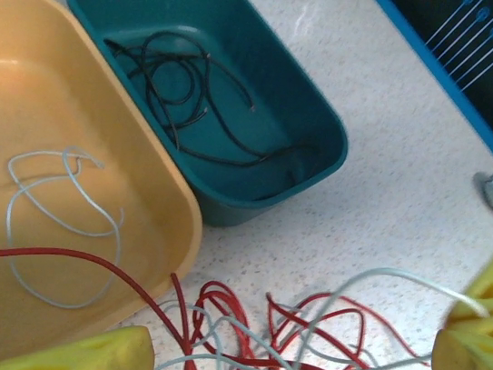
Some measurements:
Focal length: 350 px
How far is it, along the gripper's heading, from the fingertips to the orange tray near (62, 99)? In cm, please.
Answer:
About 22.1cm.
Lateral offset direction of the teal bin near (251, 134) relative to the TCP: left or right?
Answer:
Left.
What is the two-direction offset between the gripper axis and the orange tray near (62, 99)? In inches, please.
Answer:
Left 7.3in and up 1.2in.
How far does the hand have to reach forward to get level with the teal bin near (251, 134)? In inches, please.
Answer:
About 11.2in.
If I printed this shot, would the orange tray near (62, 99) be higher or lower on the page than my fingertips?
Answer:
Higher.
